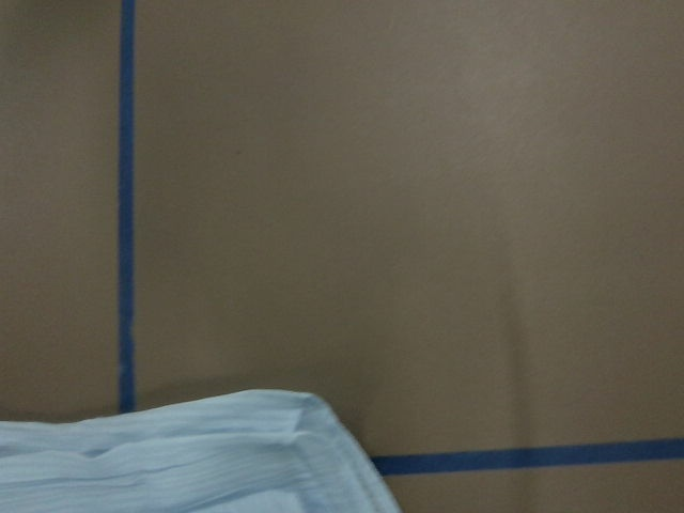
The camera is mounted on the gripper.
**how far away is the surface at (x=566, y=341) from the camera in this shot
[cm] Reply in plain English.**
Its depth is about 27.0cm.

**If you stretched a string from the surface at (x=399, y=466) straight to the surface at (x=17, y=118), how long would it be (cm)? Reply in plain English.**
The distance is about 32.7cm.

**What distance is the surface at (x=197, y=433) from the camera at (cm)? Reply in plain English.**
Maybe 27.4cm.

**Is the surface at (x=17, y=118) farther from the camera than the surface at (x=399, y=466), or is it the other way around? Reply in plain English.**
The surface at (x=17, y=118), it's more distant.

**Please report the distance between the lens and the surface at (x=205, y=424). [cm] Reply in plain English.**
Approximately 27.5cm.

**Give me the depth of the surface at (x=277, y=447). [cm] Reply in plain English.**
The surface at (x=277, y=447) sits about 26.9cm away.

